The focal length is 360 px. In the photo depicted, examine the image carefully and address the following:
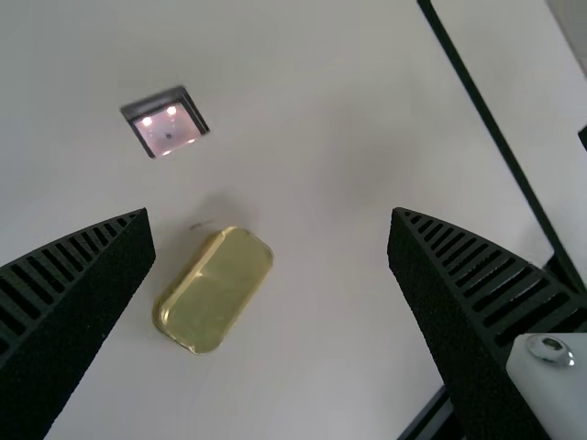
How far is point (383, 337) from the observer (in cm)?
37.0

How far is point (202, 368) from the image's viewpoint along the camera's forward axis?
29.3 centimetres

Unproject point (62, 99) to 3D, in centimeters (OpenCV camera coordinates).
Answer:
(-18.7, -9.3, 28.7)

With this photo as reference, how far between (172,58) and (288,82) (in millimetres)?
116

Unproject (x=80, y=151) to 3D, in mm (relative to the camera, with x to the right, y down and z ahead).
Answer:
(-171, -50, 285)

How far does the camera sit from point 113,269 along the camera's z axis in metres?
0.11

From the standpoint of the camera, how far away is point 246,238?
0.892ft

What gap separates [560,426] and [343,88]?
1.288 feet

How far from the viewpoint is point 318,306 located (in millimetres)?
346

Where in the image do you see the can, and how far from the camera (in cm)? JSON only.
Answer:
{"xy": [215, 291], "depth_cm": 25.6}

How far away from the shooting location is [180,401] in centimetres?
28.2

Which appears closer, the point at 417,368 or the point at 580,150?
the point at 417,368

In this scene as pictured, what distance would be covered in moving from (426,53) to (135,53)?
36.2 centimetres

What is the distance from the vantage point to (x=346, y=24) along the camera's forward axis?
42.4 centimetres

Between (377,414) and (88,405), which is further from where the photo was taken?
(377,414)

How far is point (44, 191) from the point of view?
0.887ft

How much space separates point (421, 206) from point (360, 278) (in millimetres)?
122

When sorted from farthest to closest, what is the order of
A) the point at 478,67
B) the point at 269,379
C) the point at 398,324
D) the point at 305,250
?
the point at 478,67 > the point at 398,324 > the point at 305,250 > the point at 269,379
